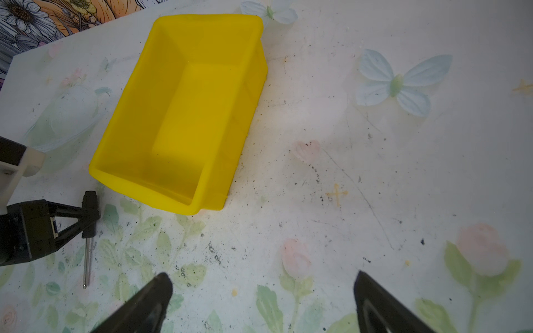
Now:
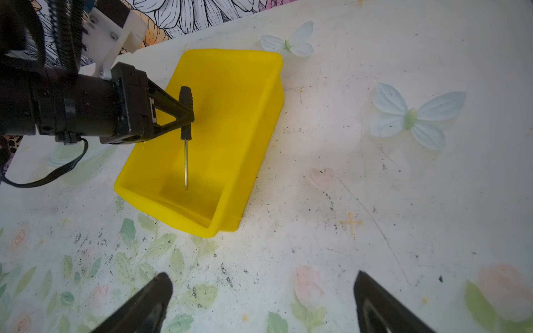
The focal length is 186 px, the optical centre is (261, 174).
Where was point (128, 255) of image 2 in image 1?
[113, 241]
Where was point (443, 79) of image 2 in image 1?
[430, 42]
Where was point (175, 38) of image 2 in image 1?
[147, 9]
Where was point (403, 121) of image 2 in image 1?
[388, 88]
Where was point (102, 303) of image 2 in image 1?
[89, 290]
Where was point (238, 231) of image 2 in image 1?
[224, 209]
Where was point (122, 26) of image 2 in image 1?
moved
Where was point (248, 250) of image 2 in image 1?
[235, 227]
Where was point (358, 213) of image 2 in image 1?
[344, 183]
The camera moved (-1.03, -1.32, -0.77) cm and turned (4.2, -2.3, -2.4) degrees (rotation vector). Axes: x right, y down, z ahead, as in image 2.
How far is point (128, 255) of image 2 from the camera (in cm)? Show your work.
In image 1: (113, 241)
Lens distortion: small, but non-square pixels can throw off triangulation
Depth by eye: about 31.3 cm
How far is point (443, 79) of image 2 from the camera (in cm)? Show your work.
In image 1: (430, 42)
Lens distortion: small, but non-square pixels can throw off triangulation
Depth by eye: about 25.4 cm
